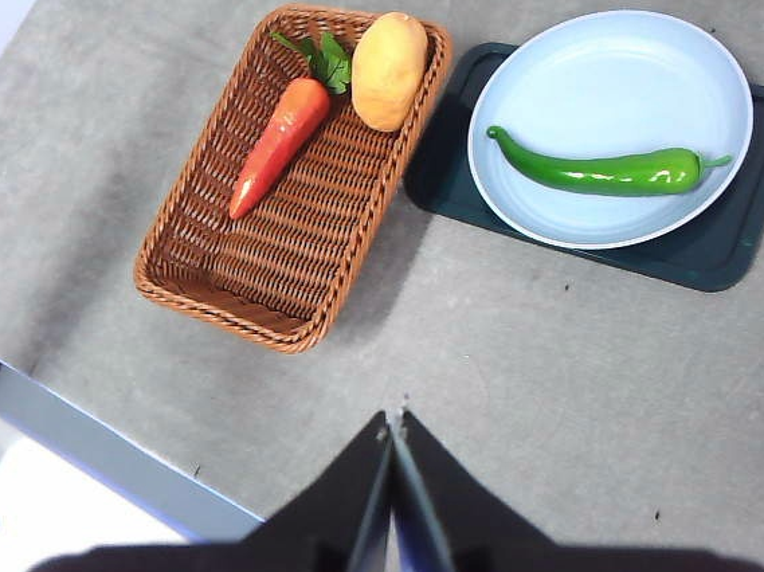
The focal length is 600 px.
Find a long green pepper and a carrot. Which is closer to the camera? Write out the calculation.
Long green pepper: pixel (599, 169), depth ≈ 43.4 cm
Carrot: pixel (281, 145), depth ≈ 51.5 cm
Compare the depths: 43.4 < 51.5
Answer: long green pepper
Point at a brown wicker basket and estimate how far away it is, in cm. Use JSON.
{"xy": [242, 265], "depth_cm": 52.4}
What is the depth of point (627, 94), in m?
0.471
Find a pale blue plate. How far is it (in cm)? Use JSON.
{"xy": [571, 90], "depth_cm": 48.6}
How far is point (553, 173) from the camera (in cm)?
45.1
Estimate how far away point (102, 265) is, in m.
0.600
